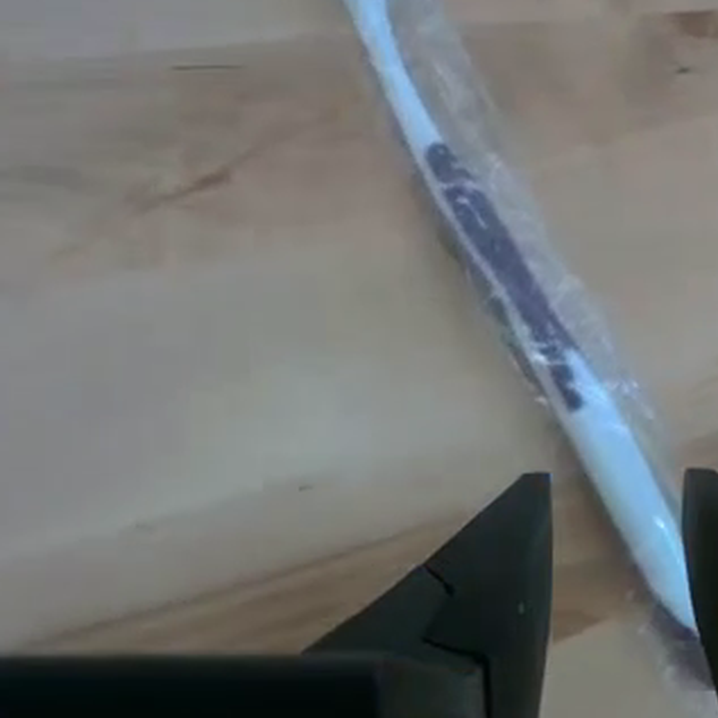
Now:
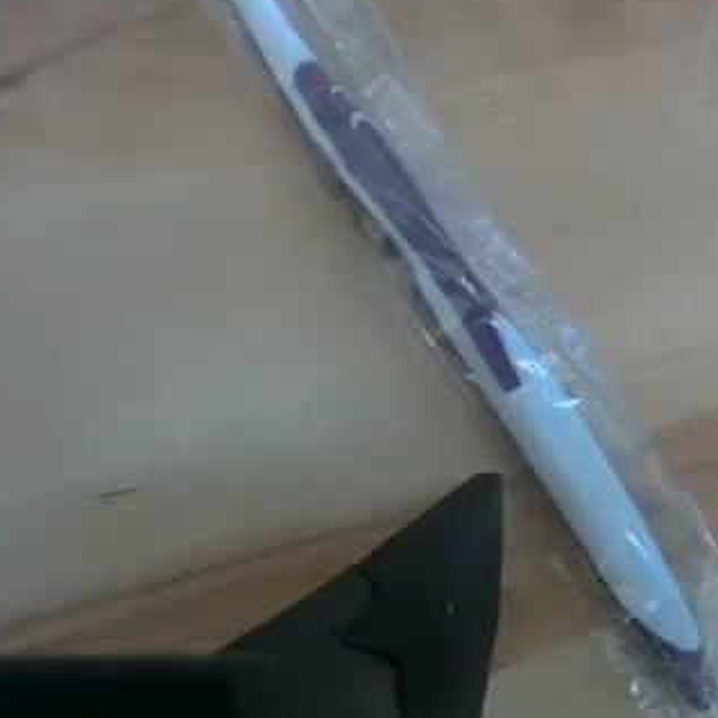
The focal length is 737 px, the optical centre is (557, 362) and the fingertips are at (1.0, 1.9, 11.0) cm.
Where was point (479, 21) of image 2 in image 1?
[564, 104]
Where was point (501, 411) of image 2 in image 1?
[566, 427]
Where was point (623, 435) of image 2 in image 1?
[661, 445]
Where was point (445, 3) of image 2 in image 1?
[537, 90]
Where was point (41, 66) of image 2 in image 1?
[239, 165]
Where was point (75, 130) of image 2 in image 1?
[267, 212]
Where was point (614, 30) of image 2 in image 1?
[671, 103]
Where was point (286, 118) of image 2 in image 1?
[420, 192]
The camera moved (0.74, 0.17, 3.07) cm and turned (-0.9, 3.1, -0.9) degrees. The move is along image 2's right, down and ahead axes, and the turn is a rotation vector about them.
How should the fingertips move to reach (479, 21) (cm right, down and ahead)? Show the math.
Match in image 1: (564, 104)
Lens distortion: small
Corrected for the turn = (564, 104) rotated by (0.9, -3.1, 0.9) degrees = (528, 91)
Parallax in y = 91 - 21 = 70 px
Pixels from centre = 91 - 362 = -271 px
Depth = (focal length * move down - pixels from centre * move ahead) / parallax = (737 * 0.17 - (-271) * 3.07) / 70 = (125.29 - (-831.97)) / 70 = 957.26 / 70 = 13.7 cm
Right of the camera = (x - centre x) * depth / focal length = (479 - 557) * 13.7 / 737 = -1.4 cm
Down from the camera = (y - centre y) * depth / focal length = (21 - 362) * 13.7 / 737 = -6.3 cm
From the fingertips = (right, down, depth) - fingertips = (-1.4, -6.3, 13.7) - (1.0, 1.9, 11.0) = (-2.4, -8.2, 2.7) cm
Between the fingers? no
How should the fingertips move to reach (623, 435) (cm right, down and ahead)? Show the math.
Match in image 1: (661, 445)
Lens distortion: small
Corrected for the turn = (661, 445) rotated by (0.9, -3.1, 0.9) degrees = (619, 434)
Parallax in x = 619 - 623 = -4 px, too small to triangulate
Depth by eye ≈ 12.7 cm
Right of the camera = (x - centre x) * depth / focal length = (623 - 557) * 12.7 / 737 = 1.1 cm
Down from the camera = (y - centre y) * depth / focal length = (435 - 362) * 12.7 / 737 = 1.3 cm
From the fingertips = (right, down, depth) - fingertips = (1.1, 1.3, 12.7) - (1.0, 1.9, 11.0) = (0.1, -0.6, 1.7) cm
Between the fingers? no
